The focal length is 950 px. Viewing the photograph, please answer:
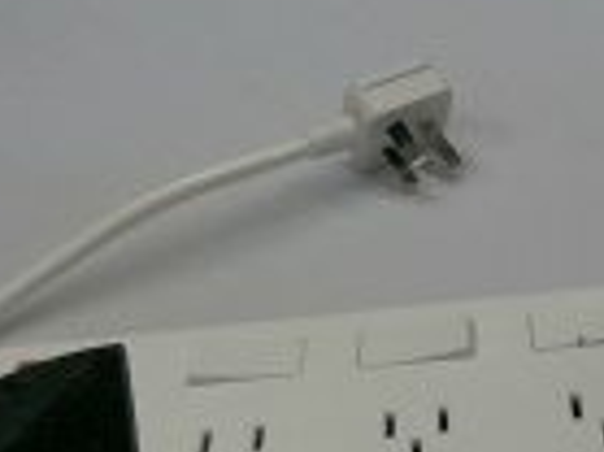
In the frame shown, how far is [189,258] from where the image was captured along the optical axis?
0.331m

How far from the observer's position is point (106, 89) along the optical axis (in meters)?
0.446

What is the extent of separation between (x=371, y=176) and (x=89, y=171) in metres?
0.113

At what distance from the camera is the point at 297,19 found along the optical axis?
46.9cm

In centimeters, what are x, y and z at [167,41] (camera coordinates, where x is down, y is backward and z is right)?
(-8.6, -47.7, -6.0)

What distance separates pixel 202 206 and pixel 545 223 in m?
0.124

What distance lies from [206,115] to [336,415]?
21.0 centimetres

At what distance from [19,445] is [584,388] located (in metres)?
0.162

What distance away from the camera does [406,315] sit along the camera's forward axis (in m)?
0.248

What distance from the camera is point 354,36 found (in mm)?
443

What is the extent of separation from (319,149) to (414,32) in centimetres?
12.8

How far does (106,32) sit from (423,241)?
24.6cm

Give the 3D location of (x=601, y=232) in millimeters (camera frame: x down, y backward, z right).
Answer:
(2, -296, 97)

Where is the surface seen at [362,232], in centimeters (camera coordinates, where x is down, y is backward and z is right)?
(0.2, -32.3, 2.1)

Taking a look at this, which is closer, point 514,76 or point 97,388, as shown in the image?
point 97,388

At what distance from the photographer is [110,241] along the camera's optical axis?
0.323 meters

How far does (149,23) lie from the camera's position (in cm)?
49.6

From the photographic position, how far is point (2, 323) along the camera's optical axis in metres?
0.324

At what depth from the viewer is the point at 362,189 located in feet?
1.127
